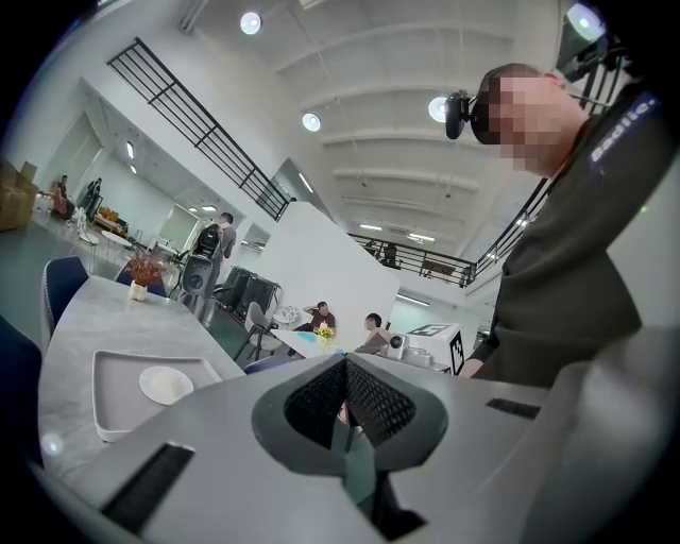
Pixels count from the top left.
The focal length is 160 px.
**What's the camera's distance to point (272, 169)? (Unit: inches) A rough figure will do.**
156

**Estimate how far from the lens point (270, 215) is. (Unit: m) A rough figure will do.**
4.49

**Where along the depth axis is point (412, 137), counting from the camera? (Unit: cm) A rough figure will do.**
333

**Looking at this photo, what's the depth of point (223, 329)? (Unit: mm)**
2196

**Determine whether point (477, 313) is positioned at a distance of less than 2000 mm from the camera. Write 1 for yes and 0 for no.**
0

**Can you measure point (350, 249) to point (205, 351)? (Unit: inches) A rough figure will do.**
122

